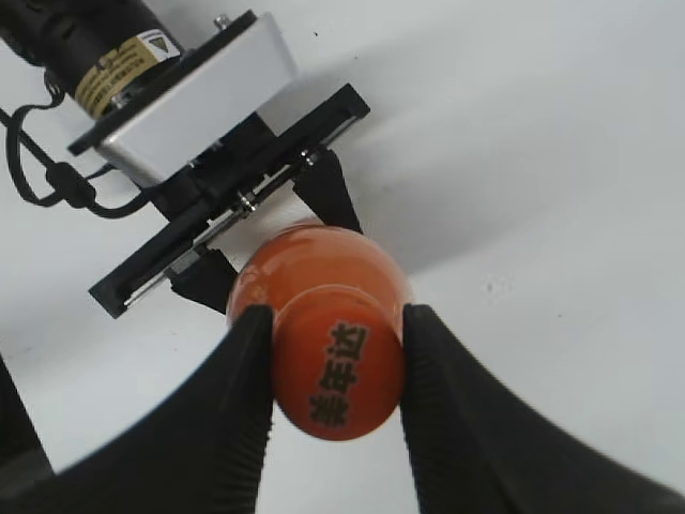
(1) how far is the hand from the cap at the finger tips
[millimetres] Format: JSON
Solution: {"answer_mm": 13}
